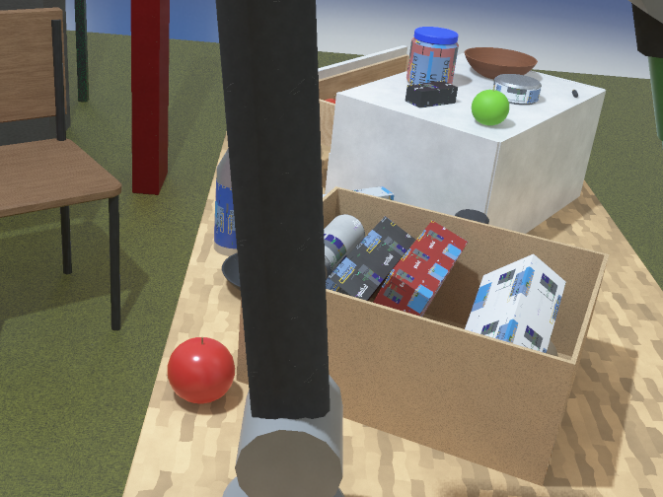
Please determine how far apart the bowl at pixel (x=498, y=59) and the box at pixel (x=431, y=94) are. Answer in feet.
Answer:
1.1 ft
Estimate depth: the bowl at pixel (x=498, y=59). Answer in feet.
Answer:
5.9 ft
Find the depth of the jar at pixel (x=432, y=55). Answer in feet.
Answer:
5.2 ft
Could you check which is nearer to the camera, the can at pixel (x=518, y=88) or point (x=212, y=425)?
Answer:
point (x=212, y=425)
